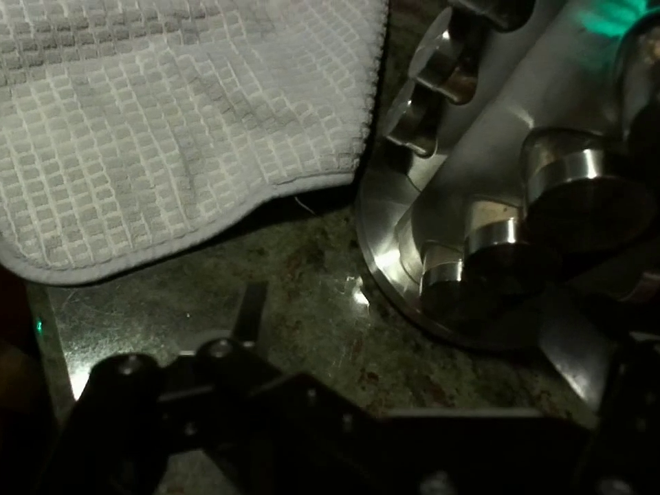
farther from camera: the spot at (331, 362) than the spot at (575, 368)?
Yes
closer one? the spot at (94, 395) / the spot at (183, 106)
The spot at (94, 395)
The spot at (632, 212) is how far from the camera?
Approx. 7.5 inches
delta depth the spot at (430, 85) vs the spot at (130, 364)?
Approx. 7.6 inches
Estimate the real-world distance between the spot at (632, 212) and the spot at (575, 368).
Approx. 3.2 inches
